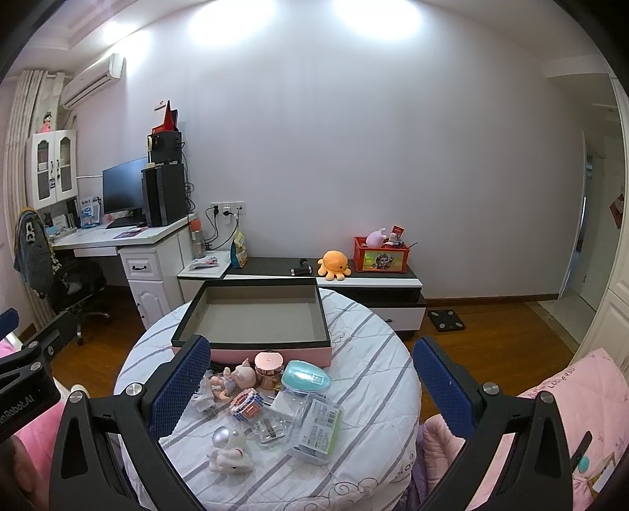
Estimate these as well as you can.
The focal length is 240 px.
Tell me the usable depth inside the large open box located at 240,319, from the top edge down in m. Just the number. 0.049
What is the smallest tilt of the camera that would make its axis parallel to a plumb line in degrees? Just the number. 69
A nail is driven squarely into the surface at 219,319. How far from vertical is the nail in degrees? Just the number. 1
